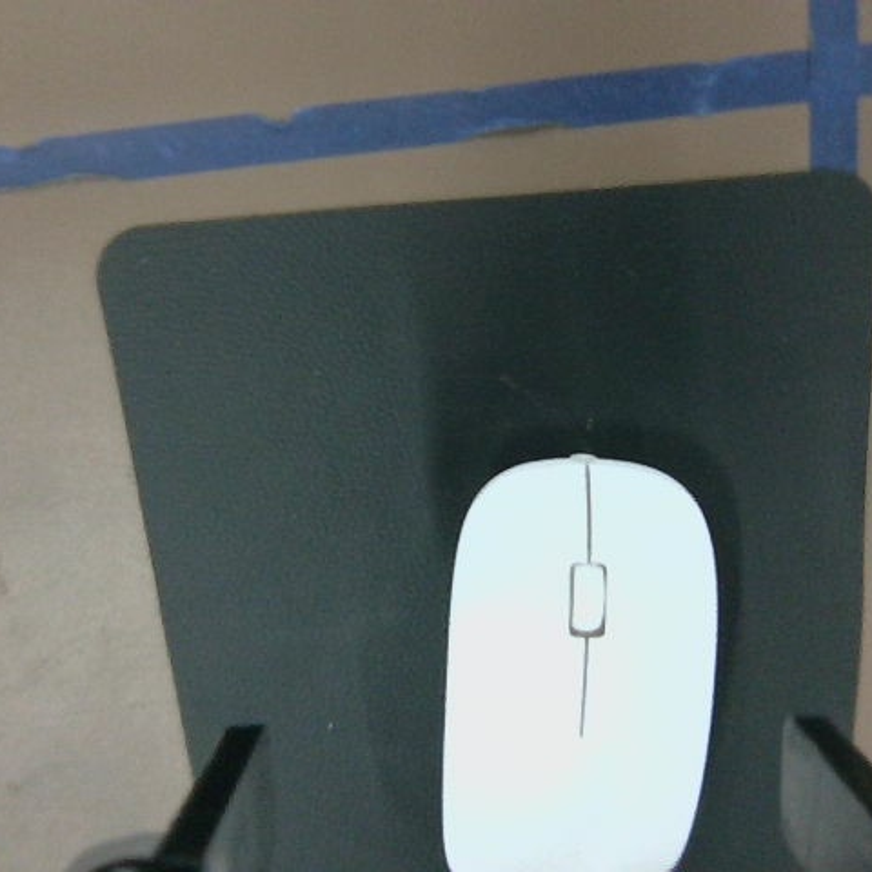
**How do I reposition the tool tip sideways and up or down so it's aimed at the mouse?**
Move the gripper 1.4 cm to the right and 2.0 cm up.

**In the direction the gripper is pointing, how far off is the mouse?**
Looks like 1.7 cm.

